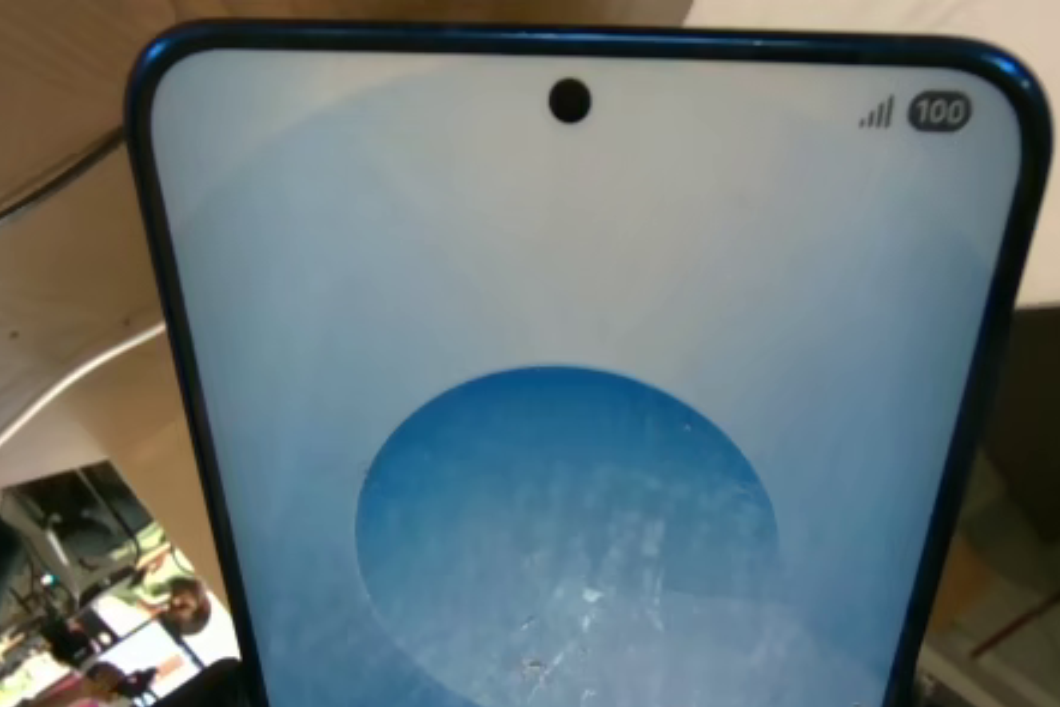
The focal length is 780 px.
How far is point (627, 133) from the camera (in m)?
0.065
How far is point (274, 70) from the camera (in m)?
0.064
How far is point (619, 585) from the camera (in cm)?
8.3
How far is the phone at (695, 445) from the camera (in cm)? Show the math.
Physical size ≈ 7.5 cm
Edges: (194, 440), (971, 448)
Apparent size = √((971 - 194)² + (448 - 440)²) = 777 px
Distance from the camera = focal length · physical size / apparent size = 780 · 7.5 / 777 = 7.5 cm
